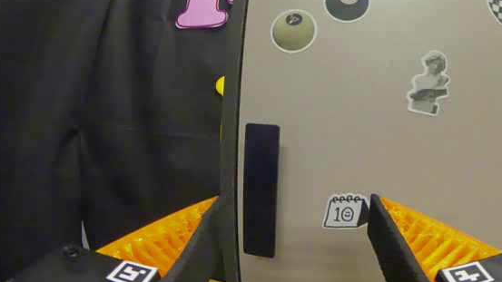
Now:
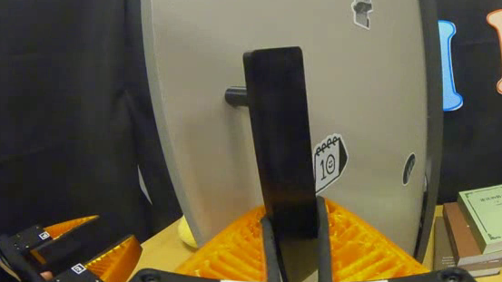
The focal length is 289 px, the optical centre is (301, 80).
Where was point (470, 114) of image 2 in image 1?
hidden
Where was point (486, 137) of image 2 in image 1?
hidden
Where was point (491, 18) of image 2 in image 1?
hidden
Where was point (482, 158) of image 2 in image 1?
hidden
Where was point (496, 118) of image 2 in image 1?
hidden
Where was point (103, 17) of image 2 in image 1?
[69, 36]
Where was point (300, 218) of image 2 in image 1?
moved
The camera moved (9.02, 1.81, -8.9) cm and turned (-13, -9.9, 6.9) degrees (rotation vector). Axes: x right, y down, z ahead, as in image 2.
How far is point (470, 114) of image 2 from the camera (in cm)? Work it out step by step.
Match in image 1: hidden, so can't triangulate
Depth ≈ 72.6 cm
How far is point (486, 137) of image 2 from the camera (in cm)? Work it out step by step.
Match in image 1: hidden, so can't triangulate
Depth ≈ 71.6 cm
